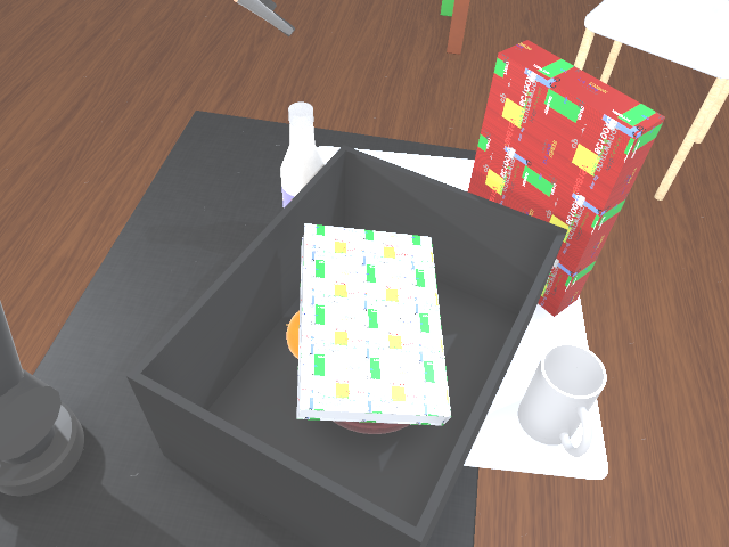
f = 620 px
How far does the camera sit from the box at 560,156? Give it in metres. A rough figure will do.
0.71 m.
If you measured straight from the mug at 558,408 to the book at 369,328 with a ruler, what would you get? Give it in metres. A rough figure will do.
0.22 m.
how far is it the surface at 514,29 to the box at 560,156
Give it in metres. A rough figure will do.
2.18 m.
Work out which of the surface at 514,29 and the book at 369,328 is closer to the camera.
The book at 369,328.
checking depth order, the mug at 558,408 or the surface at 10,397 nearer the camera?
The surface at 10,397.
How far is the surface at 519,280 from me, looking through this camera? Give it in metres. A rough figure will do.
0.80 m.
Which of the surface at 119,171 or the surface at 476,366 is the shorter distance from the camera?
The surface at 476,366.
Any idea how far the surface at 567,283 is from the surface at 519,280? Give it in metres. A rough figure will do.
0.06 m.
